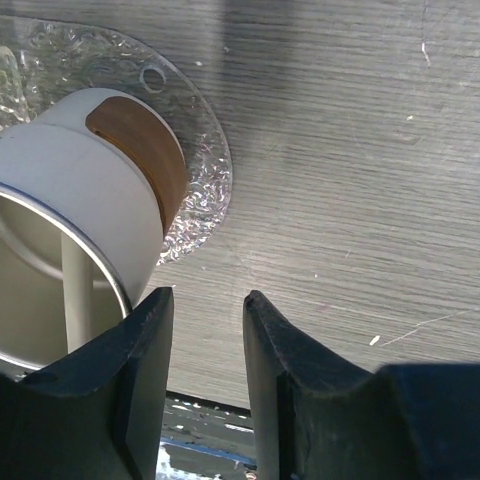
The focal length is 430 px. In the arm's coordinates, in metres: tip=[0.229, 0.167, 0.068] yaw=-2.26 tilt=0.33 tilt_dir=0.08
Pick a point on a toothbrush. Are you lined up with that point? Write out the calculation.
Toothbrush: pixel (77, 300)
Going straight down, the gripper lands at: (236, 211)
Gap right in the picture ≈ -0.039 m
Gap up in the picture ≈ 0.004 m
Picture right, in the arm's axes = (cos(yaw), sin(yaw)) = (cos(-2.26), sin(-2.26)) = (-0.636, -0.772)
Picture up, in the arm's axes = (-sin(yaw), cos(yaw)) = (0.772, -0.636)
Move = gap right · picture right + gap up · picture up = -0.039 · (-0.636, -0.772) + 0.004 · (0.772, -0.636) = (0.028, 0.028) m
Goal = tip + move = (0.229, 0.167) + (0.028, 0.028) = (0.257, 0.195) m
Distance to move = √(0.028² + 0.028²) = 0.040 m
Lined up (within 0.02 m)? 0.040 ≥ 0.02, so no
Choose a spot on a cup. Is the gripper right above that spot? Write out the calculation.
Cup: pixel (85, 170)
Going straight down, the gripper lands at: (236, 211)
Gap right in the picture ≈ -0.031 m
Gap up in the picture ≈ 0.050 m
Picture right, in the arm's axes = (cos(yaw), sin(yaw)) = (cos(-2.26), sin(-2.26)) = (-0.636, -0.772)
Picture up, in the arm's axes = (-sin(yaw), cos(yaw)) = (0.772, -0.636)
Move = gap right · picture right + gap up · picture up = -0.031 · (-0.636, -0.772) + 0.050 · (0.772, -0.636) = (0.058, -0.008) m
Goal = tip + move = (0.229, 0.167) + (0.058, -0.008) = (0.287, 0.159) m
Distance to move = √(0.058² + (-0.008)²) = 0.059 m
Lined up (within 0.02 m)? 0.059 ≥ 0.02, so no
